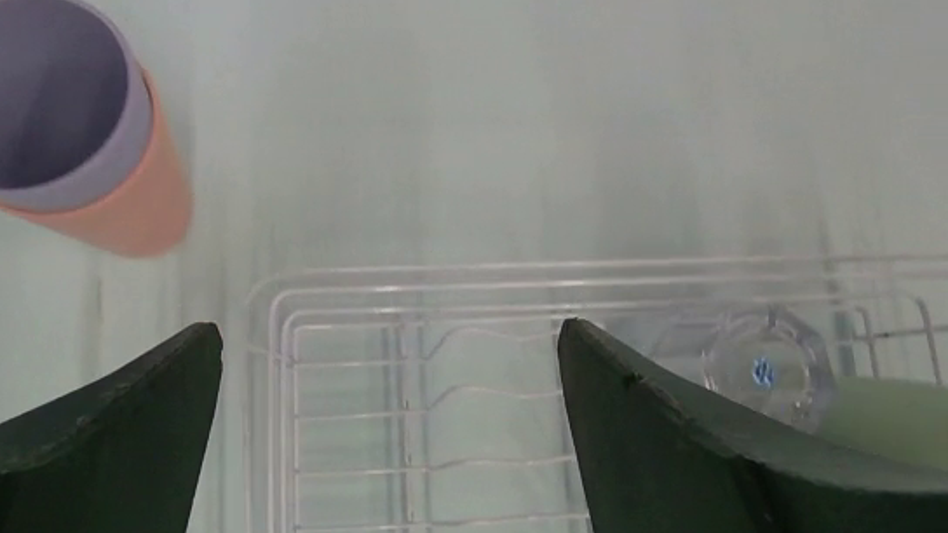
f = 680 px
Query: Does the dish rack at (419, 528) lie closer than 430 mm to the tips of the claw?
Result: Yes.
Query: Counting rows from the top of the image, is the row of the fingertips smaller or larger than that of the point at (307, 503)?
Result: Smaller.
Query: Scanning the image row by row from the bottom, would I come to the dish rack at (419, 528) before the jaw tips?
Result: Yes.
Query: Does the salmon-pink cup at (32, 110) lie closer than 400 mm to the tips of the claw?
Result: Yes.
